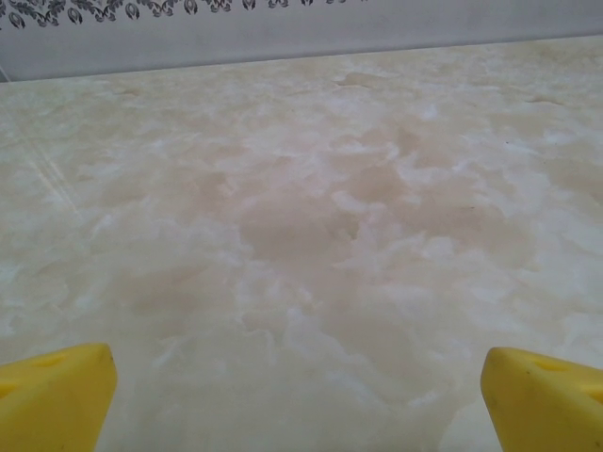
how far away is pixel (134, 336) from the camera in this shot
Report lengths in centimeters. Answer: Maybe 18.5 centimeters.
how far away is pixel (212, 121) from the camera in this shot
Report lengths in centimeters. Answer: Maybe 30.9 centimeters.
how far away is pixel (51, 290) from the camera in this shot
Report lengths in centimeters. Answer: Maybe 20.7 centimeters.
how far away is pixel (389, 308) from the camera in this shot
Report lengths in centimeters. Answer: Maybe 18.7 centimeters.
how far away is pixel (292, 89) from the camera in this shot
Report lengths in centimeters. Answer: Maybe 33.2 centimeters.
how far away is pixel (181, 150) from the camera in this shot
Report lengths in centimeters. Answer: Maybe 28.6 centimeters.
